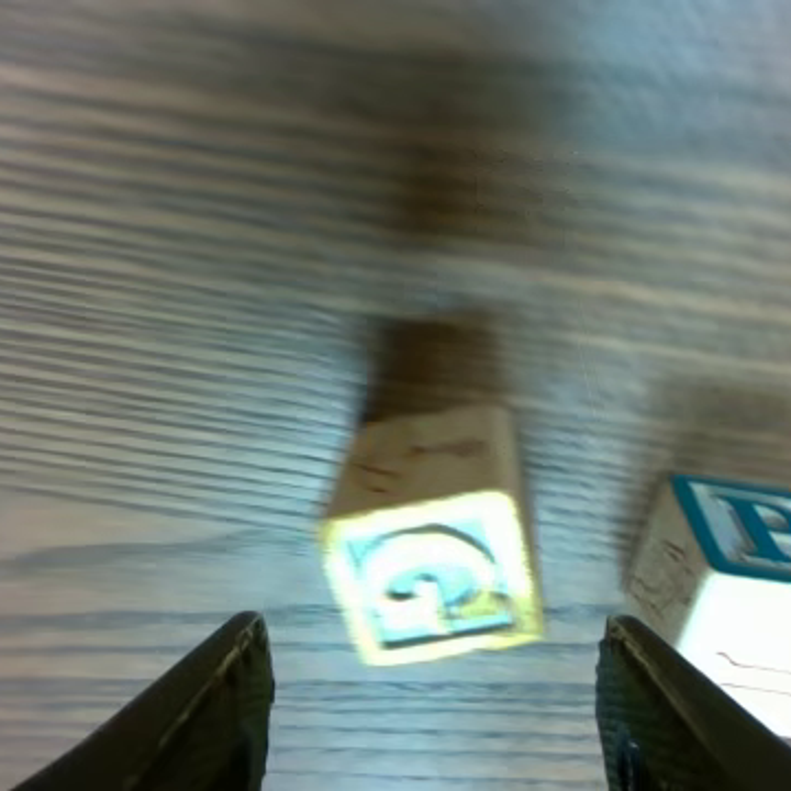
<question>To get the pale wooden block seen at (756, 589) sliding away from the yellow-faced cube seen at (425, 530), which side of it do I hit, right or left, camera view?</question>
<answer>left</answer>
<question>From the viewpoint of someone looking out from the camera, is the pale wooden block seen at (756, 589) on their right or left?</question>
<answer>right</answer>
